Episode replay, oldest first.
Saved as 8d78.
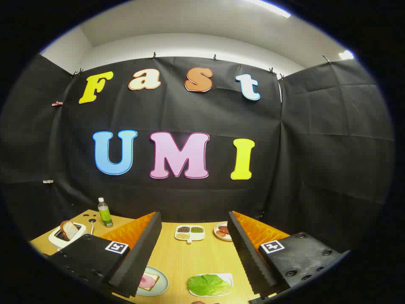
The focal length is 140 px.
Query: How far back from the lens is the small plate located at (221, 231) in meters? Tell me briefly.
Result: 0.604 m, roughly.
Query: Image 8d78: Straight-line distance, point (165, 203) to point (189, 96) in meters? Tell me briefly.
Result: Best guess: 0.796 m.
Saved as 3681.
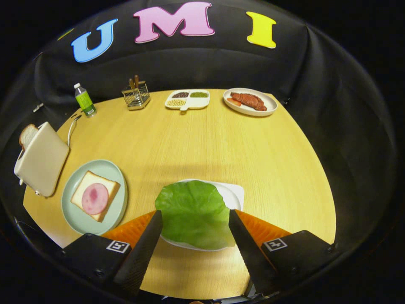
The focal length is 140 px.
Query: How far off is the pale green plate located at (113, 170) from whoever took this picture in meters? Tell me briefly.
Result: I'd estimate 0.259 m.
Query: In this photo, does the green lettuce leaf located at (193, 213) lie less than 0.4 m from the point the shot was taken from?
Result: yep
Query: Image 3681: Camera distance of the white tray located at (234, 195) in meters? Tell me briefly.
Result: Approximately 0.229 m.
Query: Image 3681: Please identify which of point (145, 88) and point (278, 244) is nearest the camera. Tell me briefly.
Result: Pretty sure it's point (278, 244).
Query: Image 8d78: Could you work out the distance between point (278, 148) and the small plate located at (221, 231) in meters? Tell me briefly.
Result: 0.753 m or so.
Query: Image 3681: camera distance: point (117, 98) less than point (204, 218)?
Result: nope
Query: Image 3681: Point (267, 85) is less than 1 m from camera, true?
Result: yep
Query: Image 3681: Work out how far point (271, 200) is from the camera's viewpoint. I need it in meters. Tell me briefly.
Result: Point (271, 200) sits about 0.224 m away.
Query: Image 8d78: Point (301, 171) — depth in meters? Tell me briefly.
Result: Close to 0.735 m.
